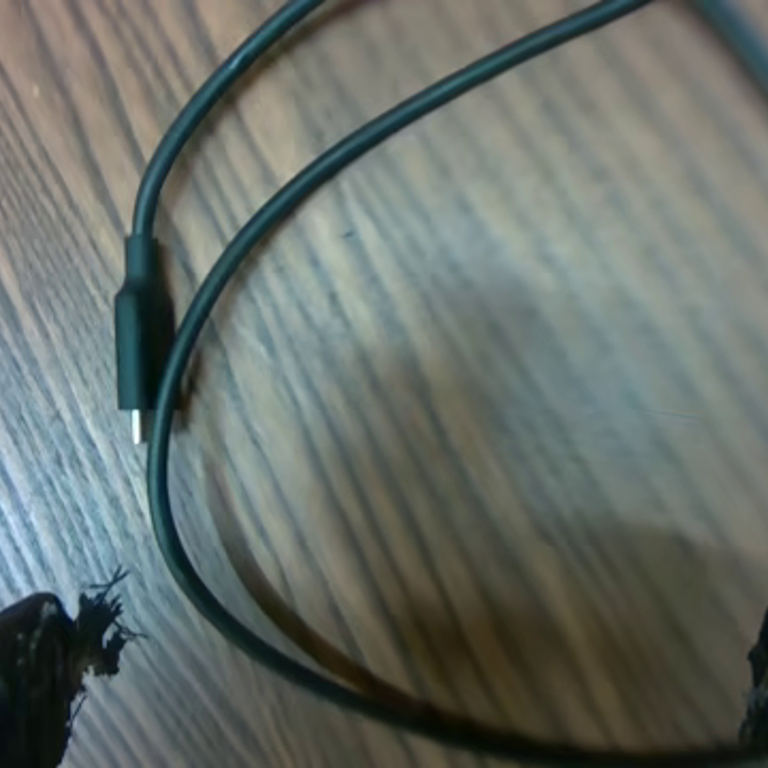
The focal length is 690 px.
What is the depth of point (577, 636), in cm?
14.4
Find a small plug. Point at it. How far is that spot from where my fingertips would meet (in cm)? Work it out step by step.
Where the fingertips would meet: at (423, 634), depth ≈ 9.5 cm
Small plug: at (144, 316), depth ≈ 13.8 cm
Ahead = object depth - fingertip depth = 13.8 - 9.5 = 4.3 cm
Right of the fingertips ≈ -5.6 cm
Down from the fingertips ≈ -4.8 cm
Straight-line distance = √(ahead² + right² + down²) = √(4.3² + (-5.6)² + (-4.8)²) = 8.5 cm
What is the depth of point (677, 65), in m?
0.14
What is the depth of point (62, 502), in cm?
14.6
